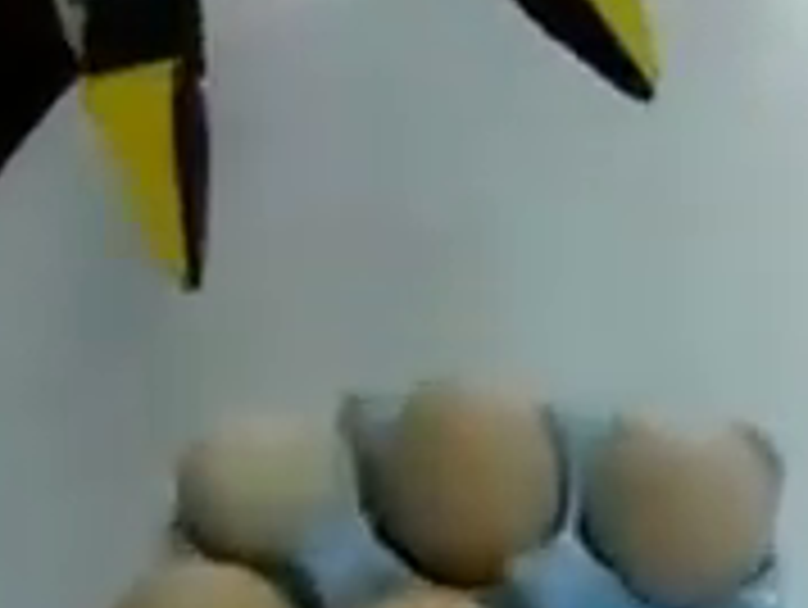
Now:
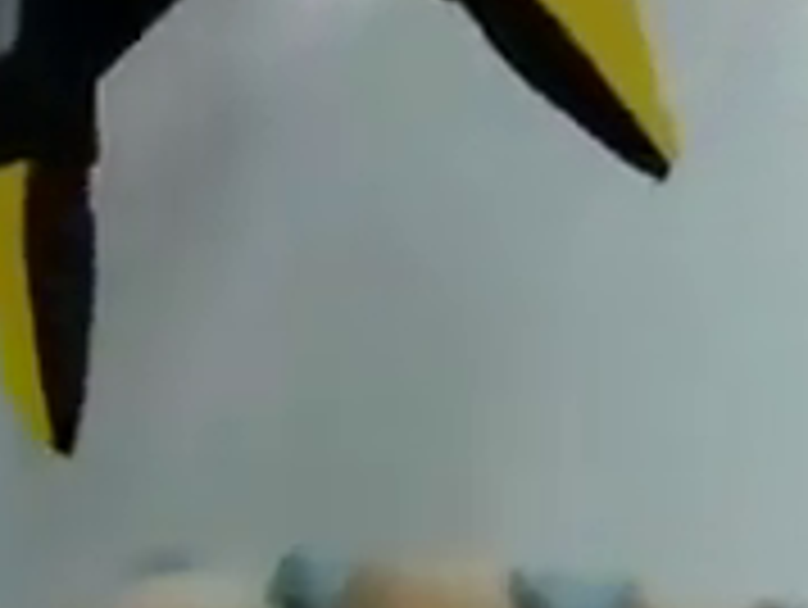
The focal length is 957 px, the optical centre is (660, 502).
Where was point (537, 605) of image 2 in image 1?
[558, 428]
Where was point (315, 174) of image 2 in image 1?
[330, 116]
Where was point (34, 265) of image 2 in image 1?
[178, 139]
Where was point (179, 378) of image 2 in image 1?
[222, 282]
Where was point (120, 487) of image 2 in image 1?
[174, 370]
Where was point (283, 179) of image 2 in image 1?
[301, 119]
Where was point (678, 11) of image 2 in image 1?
out of view
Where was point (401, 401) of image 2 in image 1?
[422, 295]
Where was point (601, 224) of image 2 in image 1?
[584, 157]
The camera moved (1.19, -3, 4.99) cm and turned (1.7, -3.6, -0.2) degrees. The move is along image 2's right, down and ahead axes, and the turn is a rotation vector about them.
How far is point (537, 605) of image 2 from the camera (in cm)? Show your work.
Match in image 1: (558, 428)
Lens distortion: small
With the camera's turn undone = (558, 428) rotated by (-1.7, 3.6, 0.2) degrees = (619, 457)
Parallax in y = 457 − 605 = -148 px
Pixels from centre = 457 − 502 = -45 px
Depth = (focal length × move down − pixels from centre × move ahead) ÷ parallax = (957 × (-3) − (-45) × 4.99) ÷ (-148) = (-2871 − (-224.55)) ÷ (-148) = -2646.45 ÷ (-148) = 17.9 cm
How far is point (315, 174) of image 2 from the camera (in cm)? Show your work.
Match in image 1: (330, 116)
Lens distortion: too large to triangulate
Estimated depth ≈ 31.0 cm
